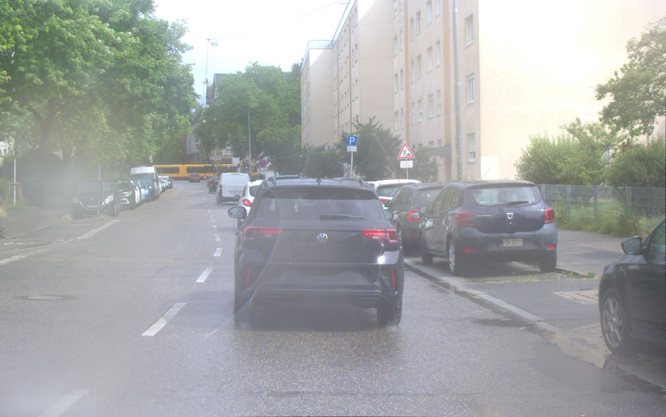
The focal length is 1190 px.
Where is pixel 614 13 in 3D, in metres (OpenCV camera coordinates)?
(12.83, -8.58, 53.81)

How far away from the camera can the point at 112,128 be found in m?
75.6

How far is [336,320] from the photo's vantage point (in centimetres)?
1147

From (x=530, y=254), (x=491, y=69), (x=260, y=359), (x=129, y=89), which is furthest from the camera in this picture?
(x=129, y=89)

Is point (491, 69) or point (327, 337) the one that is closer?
point (327, 337)

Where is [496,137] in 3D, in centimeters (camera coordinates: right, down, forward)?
(752, -301, 5375)

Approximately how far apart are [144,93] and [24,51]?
71.2 feet

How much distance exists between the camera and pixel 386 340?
11.5 meters

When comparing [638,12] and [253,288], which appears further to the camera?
[638,12]

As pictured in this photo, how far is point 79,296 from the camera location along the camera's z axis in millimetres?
15042

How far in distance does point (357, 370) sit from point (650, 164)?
73.7 feet

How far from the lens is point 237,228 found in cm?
1149

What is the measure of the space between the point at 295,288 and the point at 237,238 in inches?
29.0

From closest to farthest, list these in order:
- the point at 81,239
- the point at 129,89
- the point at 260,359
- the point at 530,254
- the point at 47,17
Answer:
the point at 260,359 < the point at 530,254 < the point at 81,239 < the point at 47,17 < the point at 129,89

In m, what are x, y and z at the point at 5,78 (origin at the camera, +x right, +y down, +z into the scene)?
(-9.10, -3.49, 33.22)

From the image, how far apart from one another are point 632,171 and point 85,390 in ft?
78.0

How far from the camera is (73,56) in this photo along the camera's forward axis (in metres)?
35.1

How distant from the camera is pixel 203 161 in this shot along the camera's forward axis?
11.6 m

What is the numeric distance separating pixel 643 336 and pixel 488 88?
4441 centimetres

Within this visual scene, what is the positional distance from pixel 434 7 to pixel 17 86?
39.9 m

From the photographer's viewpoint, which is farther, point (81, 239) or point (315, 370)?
point (81, 239)

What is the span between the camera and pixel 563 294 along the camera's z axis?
1523 centimetres

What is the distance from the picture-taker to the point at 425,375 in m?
9.50
